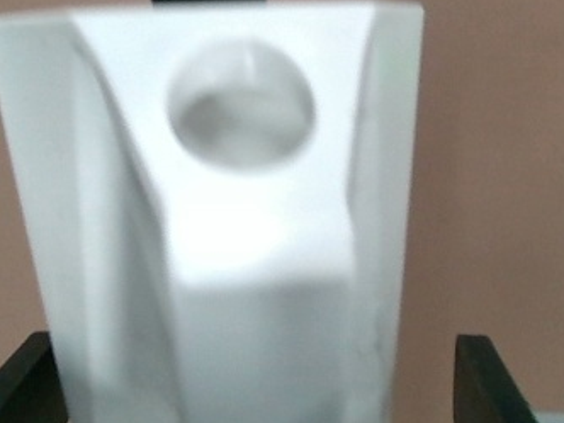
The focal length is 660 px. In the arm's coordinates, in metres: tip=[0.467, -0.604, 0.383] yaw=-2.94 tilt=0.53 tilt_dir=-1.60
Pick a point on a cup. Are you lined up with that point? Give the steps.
Cup: at (221, 272)
Spot straight below the gripper: (261, 373)
Gap right in the image ≈ -0.012 m
Gap up in the image ≈ 0.008 m
Image right, in the arm's axes = (cos(yaw), sin(yaw)) = (cos(-2.94), sin(-2.94)) = (-0.980, -0.200)
Image up, in the arm's axes = (-sin(yaw), cos(yaw)) = (0.200, -0.980)
Move = gap right * image right + gap up * image up = -0.012 * (-0.980, -0.200) + 0.008 * (0.200, -0.980) = (0.013, -0.005) m
Target = tip + move = (0.467, -0.604) + (0.013, -0.005) = (0.480, -0.609) m
Length of the move = sqrt(0.013^2 + (-0.005)^2) = 0.014 m
Lined up (within 0.02 m)? 0.014 < 0.02, so yes
